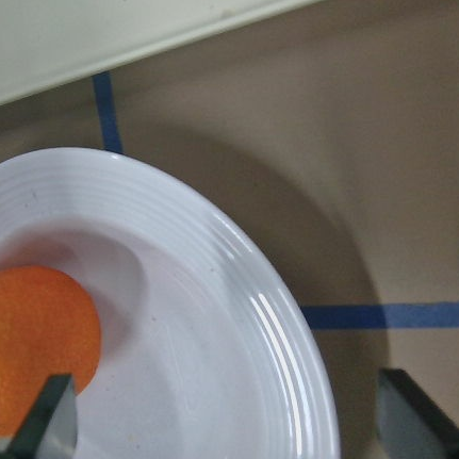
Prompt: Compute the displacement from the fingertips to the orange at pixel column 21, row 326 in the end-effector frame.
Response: Left by 8.1 centimetres, up by 0.3 centimetres and forward by 4.6 centimetres.

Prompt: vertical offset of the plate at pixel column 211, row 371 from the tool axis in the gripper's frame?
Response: Down by 2.3 centimetres.

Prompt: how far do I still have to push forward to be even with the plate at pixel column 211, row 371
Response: 6.1 centimetres.

